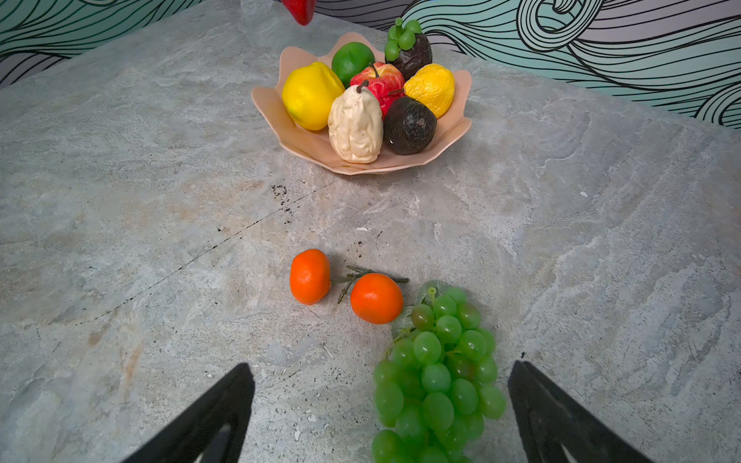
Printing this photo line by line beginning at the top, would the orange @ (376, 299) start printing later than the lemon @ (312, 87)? Yes
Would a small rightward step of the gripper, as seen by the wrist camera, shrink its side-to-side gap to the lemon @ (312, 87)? No
